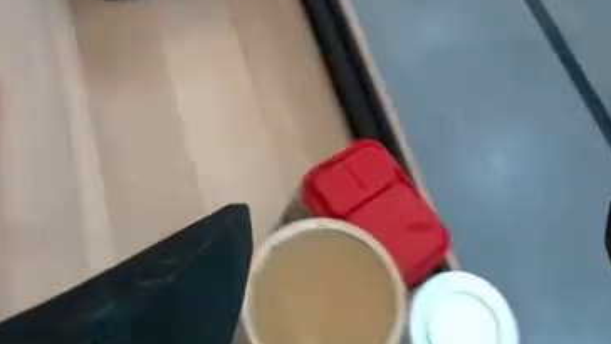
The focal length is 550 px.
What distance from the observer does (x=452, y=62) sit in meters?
1.60

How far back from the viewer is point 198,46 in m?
0.35

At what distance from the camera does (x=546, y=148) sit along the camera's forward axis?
155.6 centimetres

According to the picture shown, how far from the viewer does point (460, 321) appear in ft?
0.66

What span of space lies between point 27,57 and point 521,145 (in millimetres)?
1448

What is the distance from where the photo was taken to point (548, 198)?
4.861 feet

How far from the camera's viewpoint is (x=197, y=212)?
0.31 meters

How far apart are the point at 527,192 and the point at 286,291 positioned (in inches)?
56.07

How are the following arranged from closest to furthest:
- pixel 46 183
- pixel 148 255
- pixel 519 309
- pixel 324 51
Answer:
1. pixel 148 255
2. pixel 46 183
3. pixel 324 51
4. pixel 519 309

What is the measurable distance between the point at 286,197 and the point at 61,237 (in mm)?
116

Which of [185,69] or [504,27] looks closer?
[185,69]

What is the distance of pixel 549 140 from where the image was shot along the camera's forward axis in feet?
5.17

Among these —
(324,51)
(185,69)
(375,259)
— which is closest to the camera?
(375,259)

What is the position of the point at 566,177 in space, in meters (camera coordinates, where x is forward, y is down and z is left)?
(1.532, 0.016, -0.770)

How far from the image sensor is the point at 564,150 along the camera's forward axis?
1573 millimetres

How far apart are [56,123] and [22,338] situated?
27.4 cm

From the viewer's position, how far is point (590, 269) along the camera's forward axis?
4.669 ft

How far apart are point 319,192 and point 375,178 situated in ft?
0.09

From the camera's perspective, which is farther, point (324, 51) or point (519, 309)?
point (519, 309)

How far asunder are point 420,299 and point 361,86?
186mm

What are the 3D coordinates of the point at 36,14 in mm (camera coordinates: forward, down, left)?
(336, -93, 157)

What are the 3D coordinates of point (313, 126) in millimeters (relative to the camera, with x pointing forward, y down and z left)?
(348, -29, -6)

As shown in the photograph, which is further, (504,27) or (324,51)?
(504,27)
